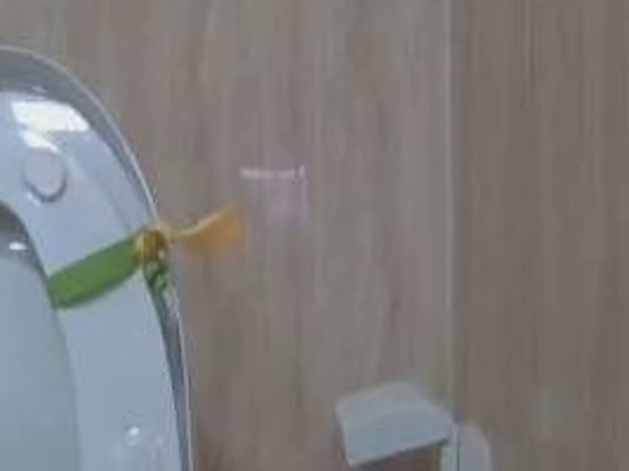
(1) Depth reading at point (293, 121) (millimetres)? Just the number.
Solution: 937
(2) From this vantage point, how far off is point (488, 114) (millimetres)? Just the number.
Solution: 819
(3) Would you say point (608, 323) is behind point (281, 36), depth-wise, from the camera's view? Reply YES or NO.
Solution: NO
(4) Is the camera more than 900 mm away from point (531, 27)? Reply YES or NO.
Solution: NO
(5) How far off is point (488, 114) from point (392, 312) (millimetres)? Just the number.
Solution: 230
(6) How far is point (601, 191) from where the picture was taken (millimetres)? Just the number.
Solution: 580
